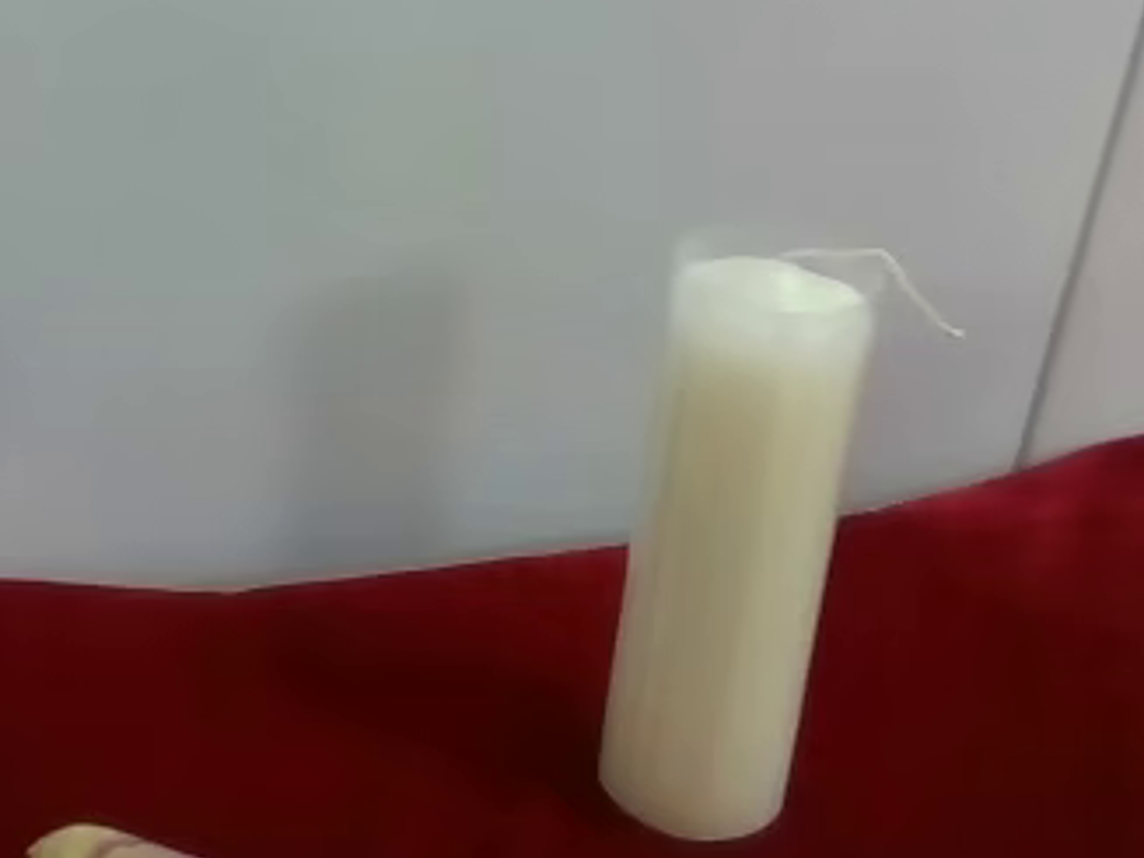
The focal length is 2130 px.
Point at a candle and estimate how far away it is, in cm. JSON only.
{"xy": [767, 334], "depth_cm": 49.1}
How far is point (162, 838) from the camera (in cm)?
53.1
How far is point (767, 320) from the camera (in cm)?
49.1
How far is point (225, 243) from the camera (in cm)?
59.9
